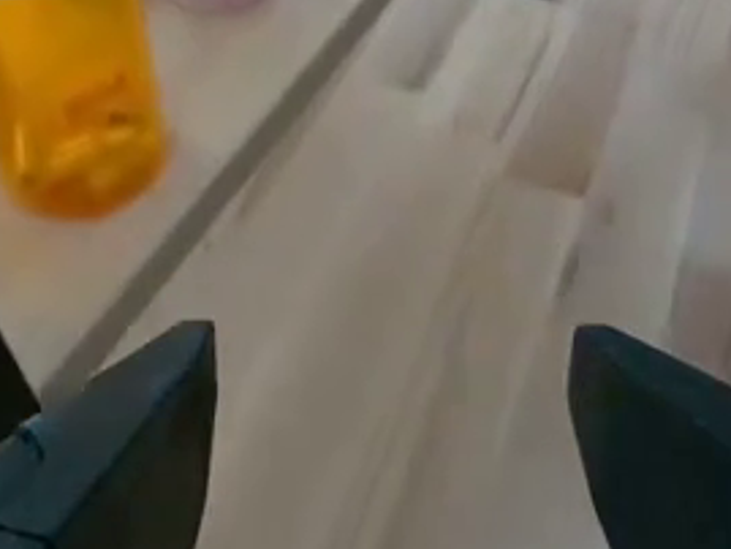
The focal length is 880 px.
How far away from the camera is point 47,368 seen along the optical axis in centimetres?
16.4

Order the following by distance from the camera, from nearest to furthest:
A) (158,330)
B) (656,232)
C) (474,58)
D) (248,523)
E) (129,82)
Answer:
(129,82), (248,523), (158,330), (656,232), (474,58)

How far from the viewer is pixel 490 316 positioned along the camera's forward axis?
0.355 metres

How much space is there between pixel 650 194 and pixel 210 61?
240 mm

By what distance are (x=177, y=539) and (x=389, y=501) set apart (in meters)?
0.225

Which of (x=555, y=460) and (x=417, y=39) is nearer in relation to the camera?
(x=555, y=460)

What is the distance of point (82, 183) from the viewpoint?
0.606 ft

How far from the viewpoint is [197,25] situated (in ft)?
0.775

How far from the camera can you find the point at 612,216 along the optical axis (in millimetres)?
388

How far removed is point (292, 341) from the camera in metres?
0.348

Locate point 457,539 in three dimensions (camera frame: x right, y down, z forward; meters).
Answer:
(0.030, 0.086, 0.297)

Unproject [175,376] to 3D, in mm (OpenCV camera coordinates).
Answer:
(-19, 10, 87)

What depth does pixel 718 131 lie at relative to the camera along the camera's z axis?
422 millimetres

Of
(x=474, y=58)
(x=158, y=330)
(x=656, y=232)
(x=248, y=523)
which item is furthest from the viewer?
(x=474, y=58)

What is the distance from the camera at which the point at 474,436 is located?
32.1cm

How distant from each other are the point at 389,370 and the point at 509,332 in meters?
0.050

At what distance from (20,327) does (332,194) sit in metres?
0.240

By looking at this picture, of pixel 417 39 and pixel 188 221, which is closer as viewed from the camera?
pixel 188 221

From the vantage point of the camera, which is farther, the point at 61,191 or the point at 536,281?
the point at 536,281

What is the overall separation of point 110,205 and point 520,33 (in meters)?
0.338

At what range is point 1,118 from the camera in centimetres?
16.9

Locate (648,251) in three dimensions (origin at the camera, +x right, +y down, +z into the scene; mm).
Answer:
(118, -10, 375)

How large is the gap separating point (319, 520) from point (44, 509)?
248 millimetres
